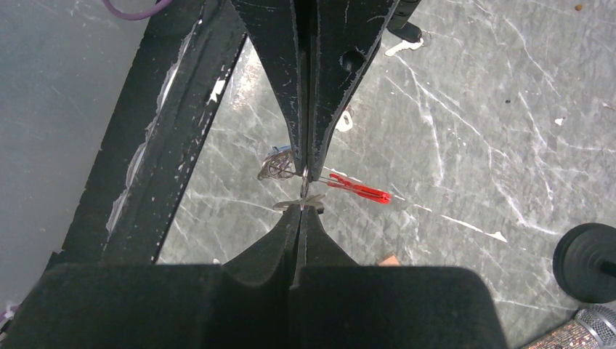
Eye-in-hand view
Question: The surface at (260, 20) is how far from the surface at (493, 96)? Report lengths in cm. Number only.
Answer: 42.3

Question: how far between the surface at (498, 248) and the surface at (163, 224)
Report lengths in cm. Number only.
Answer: 45.5

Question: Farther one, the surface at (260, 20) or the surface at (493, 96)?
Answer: surface at (493, 96)

